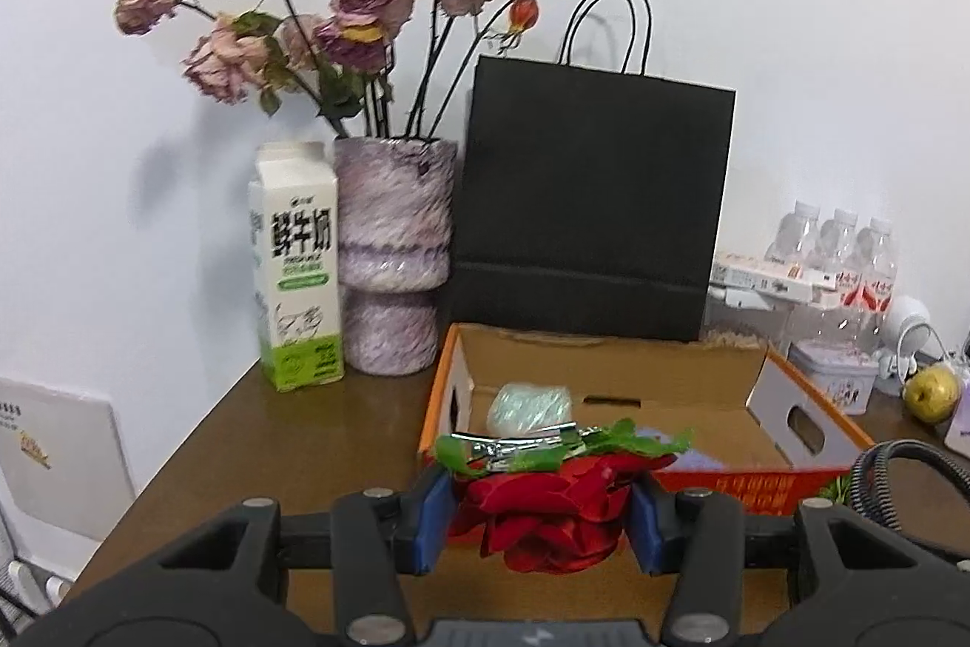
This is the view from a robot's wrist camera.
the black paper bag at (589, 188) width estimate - 25.6 centimeters.
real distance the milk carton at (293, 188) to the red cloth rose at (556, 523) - 43.3 centimeters.
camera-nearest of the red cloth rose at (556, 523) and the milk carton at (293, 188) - The red cloth rose.
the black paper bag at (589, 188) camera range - 51.3 centimeters.
